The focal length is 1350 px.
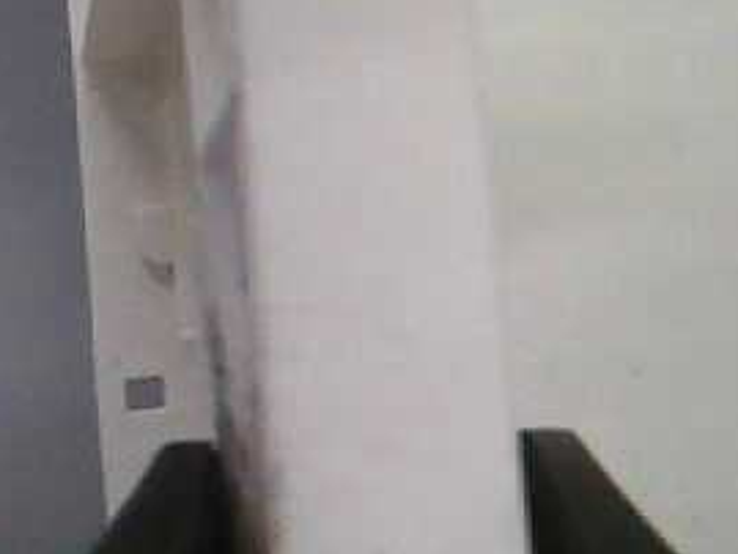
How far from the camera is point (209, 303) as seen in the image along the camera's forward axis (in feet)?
0.424

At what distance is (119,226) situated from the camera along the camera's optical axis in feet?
1.042

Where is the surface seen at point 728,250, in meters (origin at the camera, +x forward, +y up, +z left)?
(0.332, 0.006, -0.088)

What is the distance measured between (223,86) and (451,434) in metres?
0.029

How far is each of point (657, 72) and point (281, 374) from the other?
10.55 inches

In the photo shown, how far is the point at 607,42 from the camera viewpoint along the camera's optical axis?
13.01 inches

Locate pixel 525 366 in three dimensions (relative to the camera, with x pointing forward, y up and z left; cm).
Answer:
(32.6, -2.1, -3.8)

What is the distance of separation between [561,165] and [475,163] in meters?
0.243

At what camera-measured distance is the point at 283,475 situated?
82 millimetres

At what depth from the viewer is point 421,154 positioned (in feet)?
0.281

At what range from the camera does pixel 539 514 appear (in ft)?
0.343

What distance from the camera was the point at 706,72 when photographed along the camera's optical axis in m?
0.338

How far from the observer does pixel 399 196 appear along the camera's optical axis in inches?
3.36

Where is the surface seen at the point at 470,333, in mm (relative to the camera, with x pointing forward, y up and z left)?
(86, -4, -6)

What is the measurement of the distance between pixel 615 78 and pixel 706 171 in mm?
32

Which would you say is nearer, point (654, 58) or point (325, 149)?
point (325, 149)

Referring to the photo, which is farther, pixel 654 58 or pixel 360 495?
pixel 654 58

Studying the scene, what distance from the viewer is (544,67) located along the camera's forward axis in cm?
33.0

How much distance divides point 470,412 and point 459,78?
0.070 ft

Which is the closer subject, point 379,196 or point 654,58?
point 379,196
